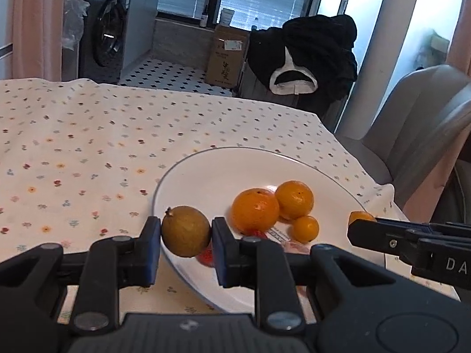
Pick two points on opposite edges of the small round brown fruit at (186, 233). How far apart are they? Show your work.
Actual size ≈ 2.3 cm
Edges: (186, 206), (186, 257)
Size in pixels = 257 - 206 = 51 px
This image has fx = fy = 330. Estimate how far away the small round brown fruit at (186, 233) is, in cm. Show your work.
Depth = focal length × actual size / size in pixels = 330 × 2.3 / 51 = 14.9 cm
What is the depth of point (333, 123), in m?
1.290
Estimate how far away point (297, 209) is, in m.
0.287
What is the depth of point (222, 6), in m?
2.581
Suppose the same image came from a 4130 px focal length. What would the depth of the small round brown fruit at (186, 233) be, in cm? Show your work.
Depth = focal length × actual size / size in pixels = 4130 × 2.3 / 51 = 186.3 cm
